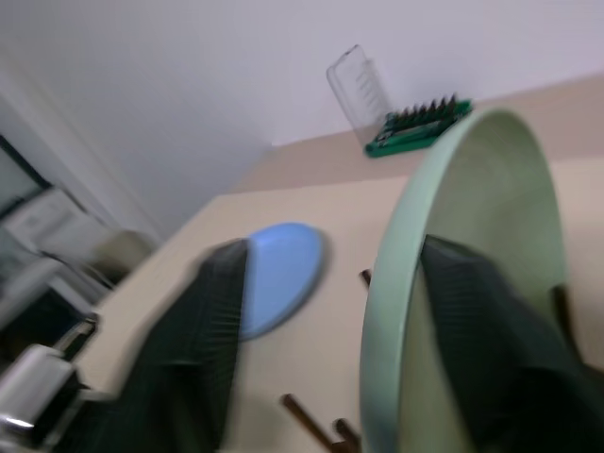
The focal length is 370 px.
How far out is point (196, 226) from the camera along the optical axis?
800 mm

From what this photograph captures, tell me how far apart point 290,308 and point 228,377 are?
337mm

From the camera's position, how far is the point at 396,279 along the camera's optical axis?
9.3 centimetres

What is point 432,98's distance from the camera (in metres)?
0.615

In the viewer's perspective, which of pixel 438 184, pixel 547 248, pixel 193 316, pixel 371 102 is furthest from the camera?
pixel 371 102

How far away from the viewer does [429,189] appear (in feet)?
0.335

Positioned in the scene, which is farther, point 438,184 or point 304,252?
point 304,252

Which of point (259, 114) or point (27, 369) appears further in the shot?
point (259, 114)

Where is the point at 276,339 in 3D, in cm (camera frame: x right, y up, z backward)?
(-2.1, -11.8, -38.7)

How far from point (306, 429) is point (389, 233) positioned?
9.02 inches

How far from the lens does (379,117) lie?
0.686 meters

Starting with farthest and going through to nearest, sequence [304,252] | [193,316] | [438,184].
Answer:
[304,252]
[438,184]
[193,316]

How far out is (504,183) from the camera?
171 millimetres

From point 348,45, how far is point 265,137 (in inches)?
12.48

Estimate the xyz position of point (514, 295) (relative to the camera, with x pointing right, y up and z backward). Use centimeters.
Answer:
(4.1, -1.3, -7.0)

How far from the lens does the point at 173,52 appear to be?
85.7 centimetres

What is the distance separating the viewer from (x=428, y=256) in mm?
88

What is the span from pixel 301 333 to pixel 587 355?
0.233 m

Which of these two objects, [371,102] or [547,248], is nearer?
[547,248]

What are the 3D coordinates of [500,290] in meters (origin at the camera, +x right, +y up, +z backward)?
(0.039, -0.012, -0.071)

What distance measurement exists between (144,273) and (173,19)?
54.8 centimetres

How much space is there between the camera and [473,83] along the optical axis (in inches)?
22.15

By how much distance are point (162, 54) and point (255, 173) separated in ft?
1.181
